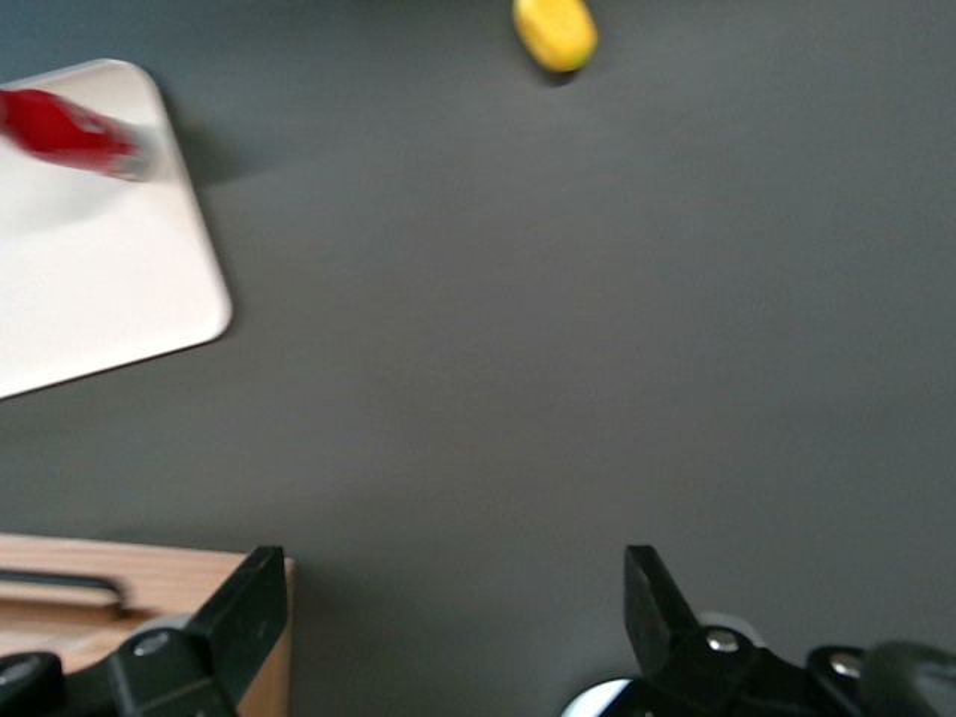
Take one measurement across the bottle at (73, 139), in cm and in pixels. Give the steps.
Actual size ≈ 4.7 cm
Endpoints: (67, 166), (82, 106)
Size in pixels = √((82 − 67)² + (166 − 106)²) = 62 px
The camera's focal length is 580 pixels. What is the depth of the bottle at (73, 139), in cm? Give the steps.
Distance = focal length × actual size ÷ size in pixels = 580 × 4.7 ÷ 62 = 44.0 cm
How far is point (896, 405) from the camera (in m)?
0.598
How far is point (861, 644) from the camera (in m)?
0.639
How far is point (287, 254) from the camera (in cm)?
55.3
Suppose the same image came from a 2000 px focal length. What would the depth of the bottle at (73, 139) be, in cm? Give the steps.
Distance = focal length × actual size ÷ size in pixels = 2000 × 4.7 ÷ 62 = 151.6 cm
